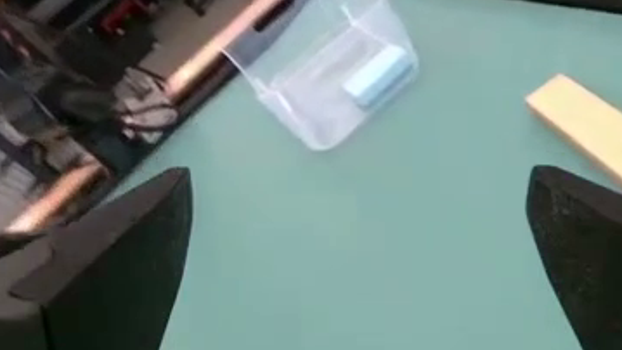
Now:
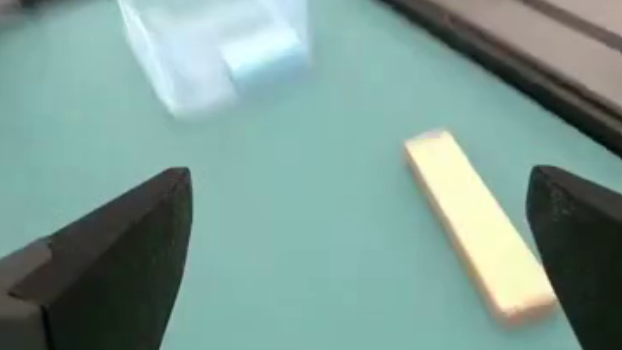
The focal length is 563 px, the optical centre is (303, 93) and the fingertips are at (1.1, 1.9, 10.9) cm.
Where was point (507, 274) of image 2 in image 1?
out of view
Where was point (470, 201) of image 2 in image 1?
[597, 122]
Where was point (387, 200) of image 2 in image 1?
[522, 149]
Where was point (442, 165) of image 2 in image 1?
[564, 104]
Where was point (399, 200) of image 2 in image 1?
[534, 144]
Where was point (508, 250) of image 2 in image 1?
out of view
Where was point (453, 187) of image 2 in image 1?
[579, 118]
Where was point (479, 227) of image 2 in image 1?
[611, 142]
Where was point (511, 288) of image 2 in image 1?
out of view
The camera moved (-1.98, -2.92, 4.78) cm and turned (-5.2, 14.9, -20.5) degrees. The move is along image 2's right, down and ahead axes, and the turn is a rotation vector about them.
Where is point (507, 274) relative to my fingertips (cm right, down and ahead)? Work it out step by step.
In image 1: out of view, so can't triangulate
Depth ≈ 27.3 cm
Right of the camera = (x − centre x) × depth ÷ focal length = (507 − 303) × 27.3 ÷ 563 = 9.9 cm
Down from the camera = (y − centre y) × depth ÷ focal length = (274 − 93) × 27.3 ÷ 563 = 8.8 cm
Offset = (right, down, depth) − fingertips = (9.9, 8.8, 27.3) − (1.1, 1.9, 10.9) = (8.8, 6.9, 16.4) cm
If I closed now, would that point be between the fingertips? no
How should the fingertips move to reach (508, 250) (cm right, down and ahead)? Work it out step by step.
In image 1: out of view, so can't triangulate
Depth ≈ 28.3 cm
Right of the camera = (x − centre x) × depth ÷ focal length = (508 − 303) × 28.3 ÷ 563 = 10.3 cm
Down from the camera = (y − centre y) × depth ÷ focal length = (250 − 93) × 28.3 ÷ 563 = 7.9 cm
Offset = (right, down, depth) − fingertips = (10.3, 7.9, 28.3) − (1.1, 1.9, 10.9) = (9.2, 6.0, 17.4) cm
If I closed now, would that point be between the fingertips? no
